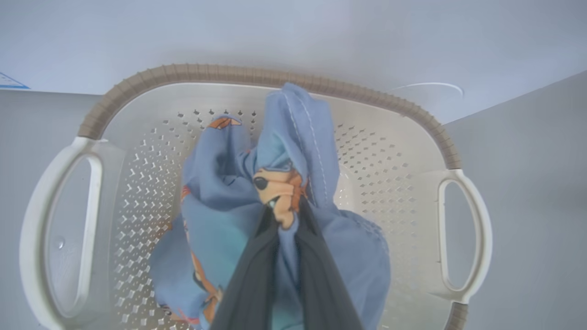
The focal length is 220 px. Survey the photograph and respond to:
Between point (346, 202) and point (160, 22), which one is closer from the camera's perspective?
point (160, 22)

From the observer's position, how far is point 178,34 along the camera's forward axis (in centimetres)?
16.7

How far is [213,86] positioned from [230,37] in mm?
39

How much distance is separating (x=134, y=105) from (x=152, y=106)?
0.01m

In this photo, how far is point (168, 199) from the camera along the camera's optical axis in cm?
23.8

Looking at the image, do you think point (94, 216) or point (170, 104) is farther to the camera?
point (170, 104)

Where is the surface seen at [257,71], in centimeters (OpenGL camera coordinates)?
(-2.8, 8.2, -17.5)

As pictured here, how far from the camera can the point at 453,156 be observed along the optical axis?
0.20 metres

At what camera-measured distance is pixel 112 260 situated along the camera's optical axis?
0.533 ft

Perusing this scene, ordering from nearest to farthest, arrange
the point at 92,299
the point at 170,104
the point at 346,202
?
1. the point at 92,299
2. the point at 170,104
3. the point at 346,202

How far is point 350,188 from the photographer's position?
12.81 inches

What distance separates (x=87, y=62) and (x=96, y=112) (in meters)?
0.10

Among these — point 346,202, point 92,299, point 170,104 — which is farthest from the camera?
point 346,202

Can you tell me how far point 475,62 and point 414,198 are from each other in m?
0.14

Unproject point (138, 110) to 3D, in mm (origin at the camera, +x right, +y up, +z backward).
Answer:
(-119, 51, -169)

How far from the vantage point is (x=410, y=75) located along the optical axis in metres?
0.22

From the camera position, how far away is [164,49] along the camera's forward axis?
0.18 m

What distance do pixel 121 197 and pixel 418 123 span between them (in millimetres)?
267

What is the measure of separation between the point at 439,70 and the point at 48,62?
37.6 cm

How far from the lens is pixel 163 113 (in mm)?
192

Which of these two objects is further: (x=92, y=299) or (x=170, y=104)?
(x=170, y=104)

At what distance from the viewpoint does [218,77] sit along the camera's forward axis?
0.565ft

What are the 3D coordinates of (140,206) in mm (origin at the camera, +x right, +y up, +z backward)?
(-138, -27, -199)
